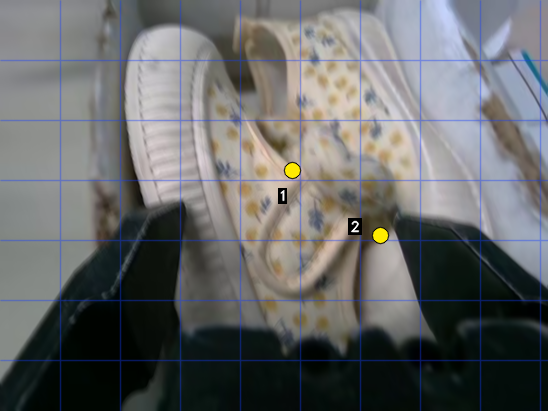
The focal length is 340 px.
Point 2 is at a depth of 10.6 centimeters.
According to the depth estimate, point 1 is 10.9 centimeters from the camera.
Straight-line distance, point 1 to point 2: 3.5 centimeters.
